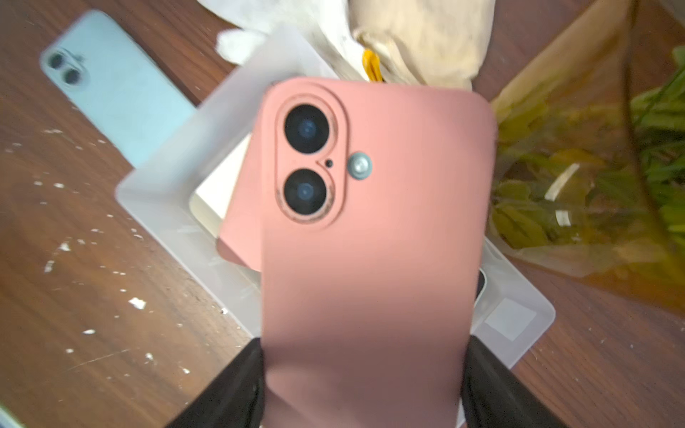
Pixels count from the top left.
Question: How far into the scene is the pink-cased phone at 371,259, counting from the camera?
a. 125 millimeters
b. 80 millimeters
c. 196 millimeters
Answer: b. 80 millimeters

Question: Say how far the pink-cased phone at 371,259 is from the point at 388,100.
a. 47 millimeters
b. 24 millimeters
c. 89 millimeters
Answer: a. 47 millimeters

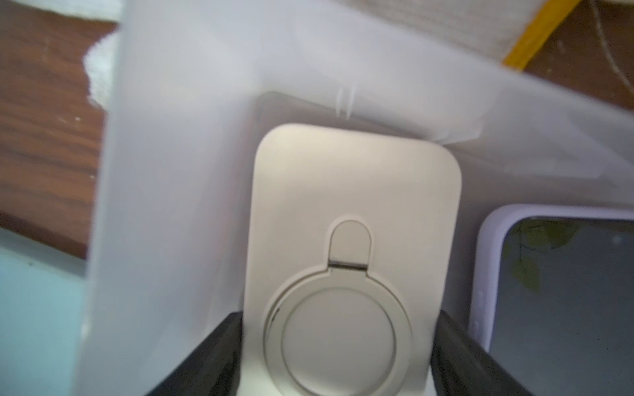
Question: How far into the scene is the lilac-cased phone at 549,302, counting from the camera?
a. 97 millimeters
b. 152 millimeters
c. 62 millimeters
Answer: a. 97 millimeters

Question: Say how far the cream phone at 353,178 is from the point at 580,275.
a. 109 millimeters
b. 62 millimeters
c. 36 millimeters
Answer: a. 109 millimeters

